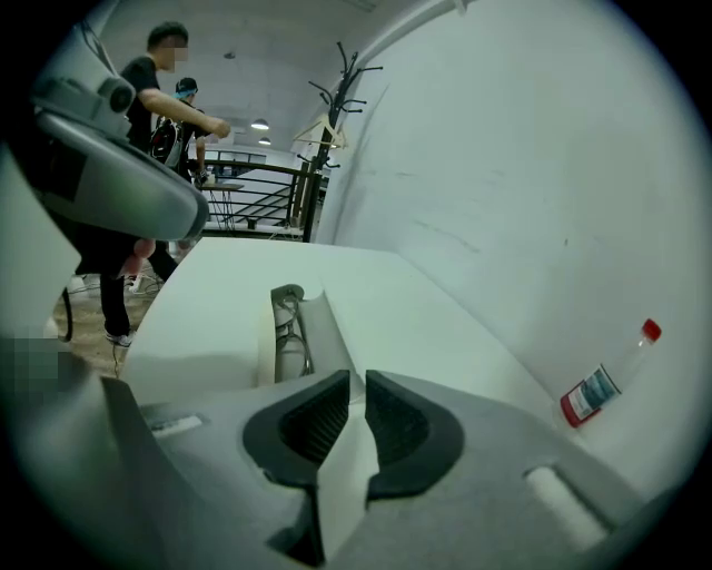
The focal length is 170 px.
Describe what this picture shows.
A fisheye view past a gripper's dark jaws shows a white table with an open case holding glasses, a clear bottle on the right, and people standing near a coat rack and railing in the background.
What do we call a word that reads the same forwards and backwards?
It is called a palindrome.
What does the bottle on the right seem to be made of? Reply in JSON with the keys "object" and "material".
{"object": "bottle", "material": "clear plastic"}
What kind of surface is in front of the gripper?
It is a plain white tabletop next to a white wall.
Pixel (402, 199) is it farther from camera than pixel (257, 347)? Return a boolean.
true
